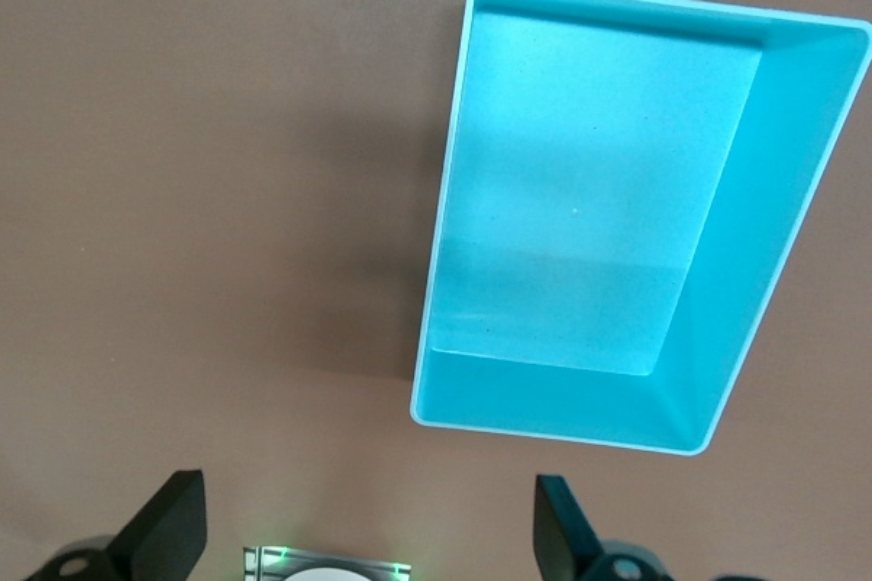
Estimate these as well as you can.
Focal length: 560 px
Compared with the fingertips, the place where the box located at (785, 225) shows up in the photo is higher.
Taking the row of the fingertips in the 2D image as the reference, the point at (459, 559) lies below it.
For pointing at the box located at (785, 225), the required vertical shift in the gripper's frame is up.
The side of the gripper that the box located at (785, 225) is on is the right.
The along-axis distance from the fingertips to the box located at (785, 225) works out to 22.8 cm.
